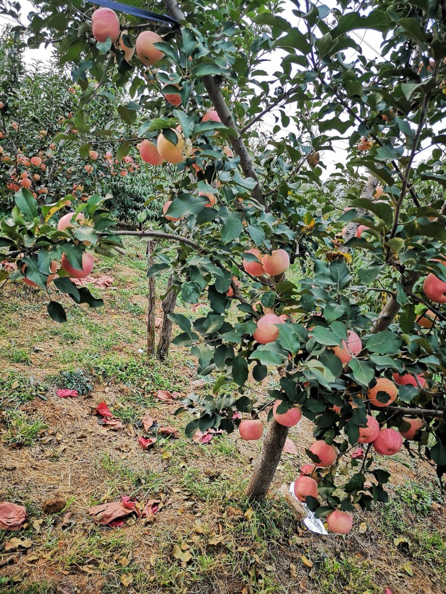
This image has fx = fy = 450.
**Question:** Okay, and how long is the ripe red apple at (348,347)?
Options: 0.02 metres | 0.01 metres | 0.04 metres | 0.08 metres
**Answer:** 0.08 metres

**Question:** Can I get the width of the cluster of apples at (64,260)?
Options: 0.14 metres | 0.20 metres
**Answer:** 0.20 metres

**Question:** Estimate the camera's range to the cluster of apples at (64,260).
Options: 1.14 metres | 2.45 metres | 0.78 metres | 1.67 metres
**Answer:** 1.14 metres

